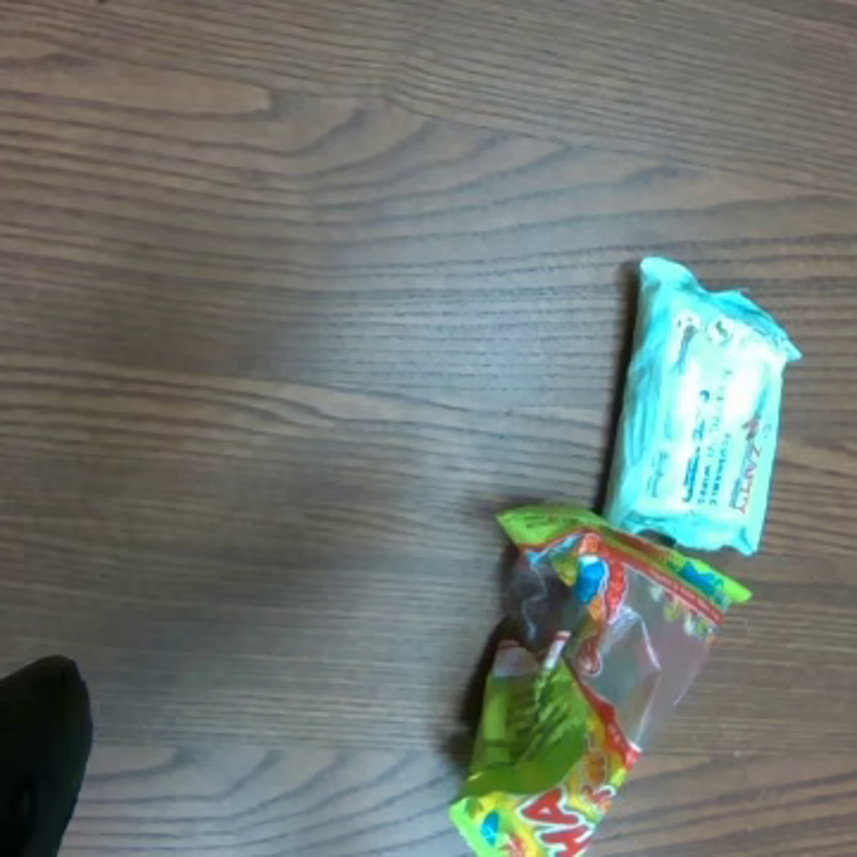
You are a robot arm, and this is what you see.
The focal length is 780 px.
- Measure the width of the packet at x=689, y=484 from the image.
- I'd say 6.9 cm.
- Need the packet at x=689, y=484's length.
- My estimate is 11.3 cm.
